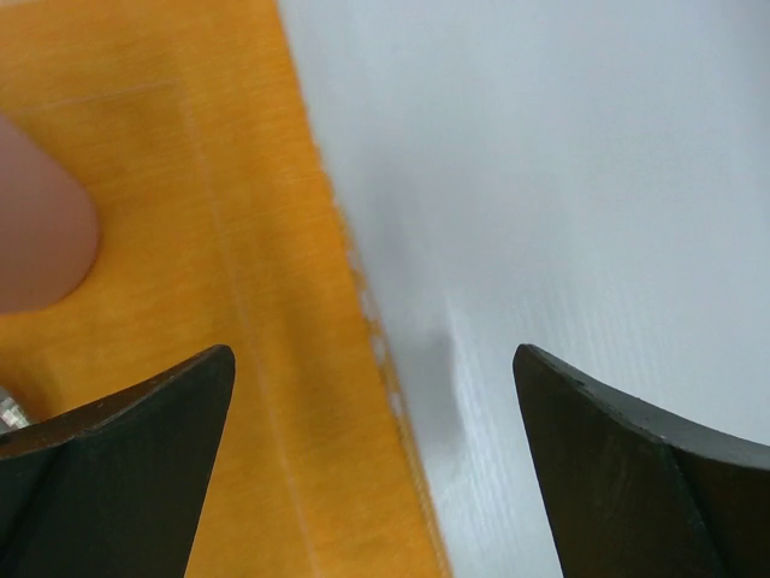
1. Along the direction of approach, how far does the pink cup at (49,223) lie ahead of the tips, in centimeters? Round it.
3 centimeters
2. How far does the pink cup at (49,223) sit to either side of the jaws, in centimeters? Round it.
left 10 centimeters
